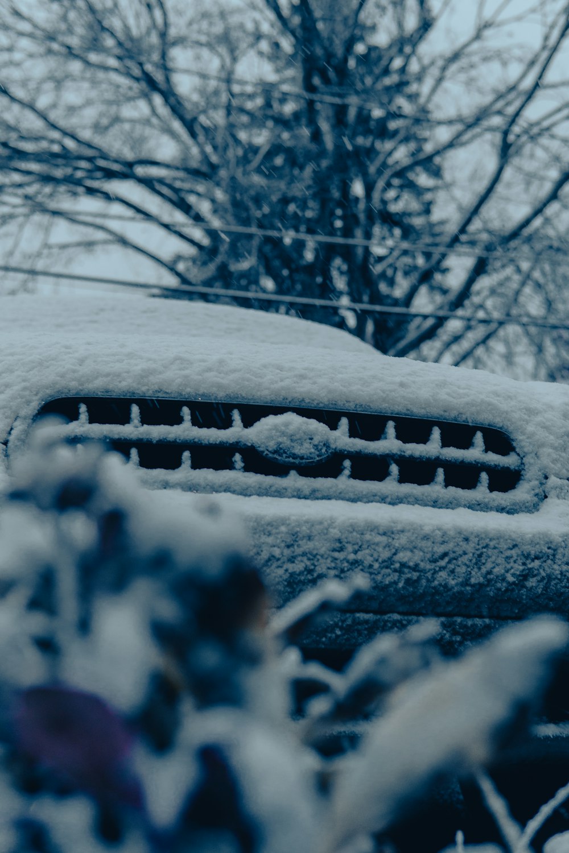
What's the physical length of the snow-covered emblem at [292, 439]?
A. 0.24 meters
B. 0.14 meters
B.
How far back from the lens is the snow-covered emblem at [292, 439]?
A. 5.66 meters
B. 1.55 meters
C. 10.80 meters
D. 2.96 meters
B.
